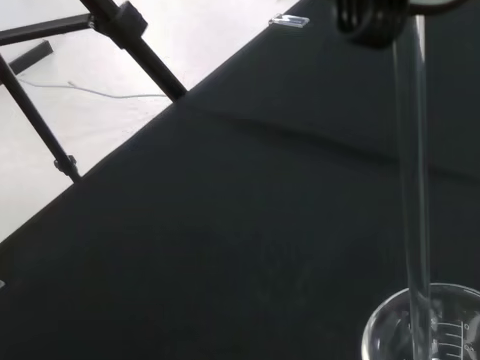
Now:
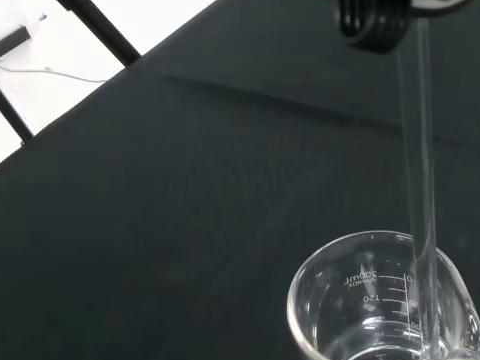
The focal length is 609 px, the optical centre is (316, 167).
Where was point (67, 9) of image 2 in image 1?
[121, 48]
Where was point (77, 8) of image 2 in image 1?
[130, 47]
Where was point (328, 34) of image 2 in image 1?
[365, 74]
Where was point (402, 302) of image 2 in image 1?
[457, 346]
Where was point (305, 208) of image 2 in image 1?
[352, 246]
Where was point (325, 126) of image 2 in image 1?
[367, 166]
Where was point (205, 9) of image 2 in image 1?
[246, 46]
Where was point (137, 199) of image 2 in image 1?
[193, 233]
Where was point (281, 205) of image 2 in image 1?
[329, 243]
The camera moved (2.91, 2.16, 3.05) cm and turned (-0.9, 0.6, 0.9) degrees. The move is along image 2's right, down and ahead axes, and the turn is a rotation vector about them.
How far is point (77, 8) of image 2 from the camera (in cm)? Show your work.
Same point in image 1: (130, 47)
Lens distortion: small
With the camera's turn undone = (130, 47) rotated by (0.9, -0.6, -0.9) degrees = (120, 40)
Parallax in x = 120 − 77 = 43 px
Pixels from centre = 120 − 316 = -196 px
Depth = (focal length × move right − pixels from centre × move ahead) / parallax = (609 × 2.91 − (-196) × 3.05) / 43 = (1772.19 − (-597.8)) / 43 = 2369.99 / 43 = 55.1 cm
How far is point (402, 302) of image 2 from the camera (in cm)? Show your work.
Same point in image 1: (457, 346)
Lens distortion: small
With the camera's turn undone = (457, 346) rotated by (0.9, -0.6, -0.9) degrees = (452, 333)
Parallax in x = 452 − 402 = 50 px
Pixels from centre = 452 − 316 = 136 px
Depth = (focal length × move right − pixels from centre × move ahead) / parallax = (609 × 2.91 − 136 × 3.05) / 50 = (1772.19 − 414.8) / 50 = 1357.39 / 50 = 27.1 cm
